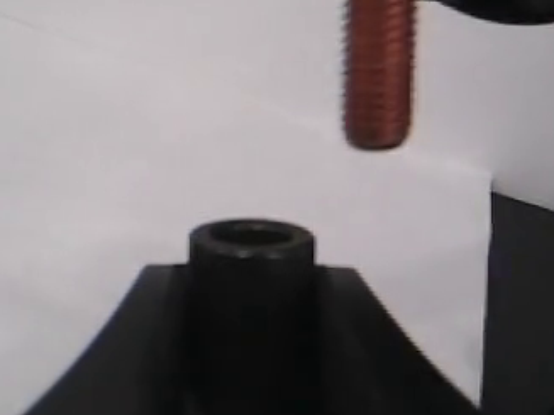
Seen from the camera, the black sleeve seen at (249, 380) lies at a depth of 10.9 cm.
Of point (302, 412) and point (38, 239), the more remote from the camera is point (38, 239).
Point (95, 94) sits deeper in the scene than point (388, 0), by 56.3 cm.
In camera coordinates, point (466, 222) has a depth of 66.3 cm.
